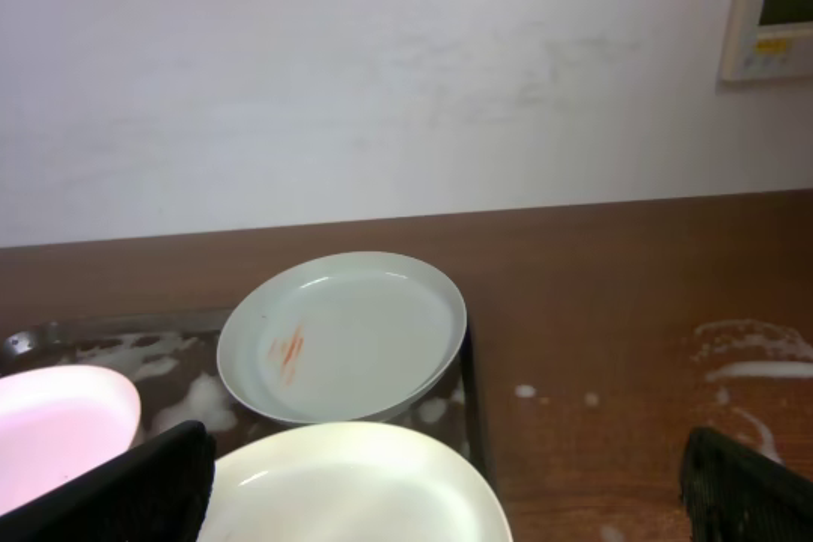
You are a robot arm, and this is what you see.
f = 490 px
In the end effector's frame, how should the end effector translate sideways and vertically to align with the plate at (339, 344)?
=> The sideways and vertical offset from the gripper's axis to the plate at (339, 344) is 84 mm to the left and 142 mm down.
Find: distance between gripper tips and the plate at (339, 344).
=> The plate at (339, 344) sits 303 mm from the gripper's fingertips.
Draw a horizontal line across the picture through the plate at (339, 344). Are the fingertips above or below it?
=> The fingertips appear below the plate at (339, 344) in the picture.
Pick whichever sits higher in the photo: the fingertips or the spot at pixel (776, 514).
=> The fingertips are higher in the photo.
